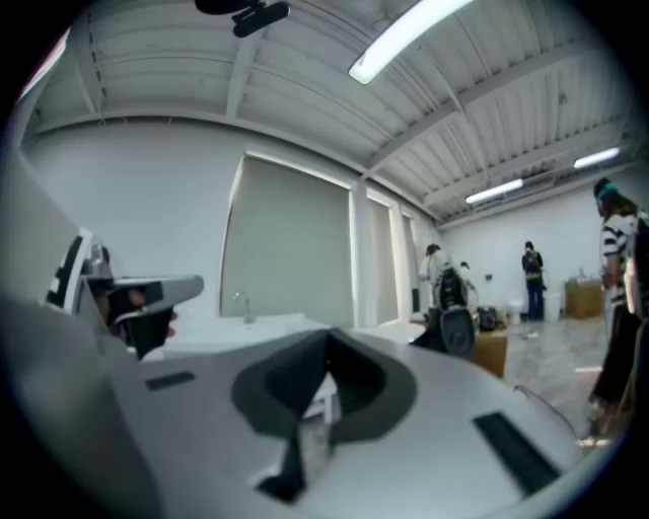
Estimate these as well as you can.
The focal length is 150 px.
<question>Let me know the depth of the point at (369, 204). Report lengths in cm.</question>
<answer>244.6</answer>
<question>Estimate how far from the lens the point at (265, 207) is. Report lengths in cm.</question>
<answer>153.4</answer>
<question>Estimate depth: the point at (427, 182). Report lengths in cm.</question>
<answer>242.3</answer>
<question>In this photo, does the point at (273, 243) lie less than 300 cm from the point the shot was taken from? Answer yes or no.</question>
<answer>yes</answer>
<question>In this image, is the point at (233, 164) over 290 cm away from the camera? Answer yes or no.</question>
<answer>no</answer>
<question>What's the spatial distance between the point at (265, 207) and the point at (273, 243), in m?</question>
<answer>0.413</answer>
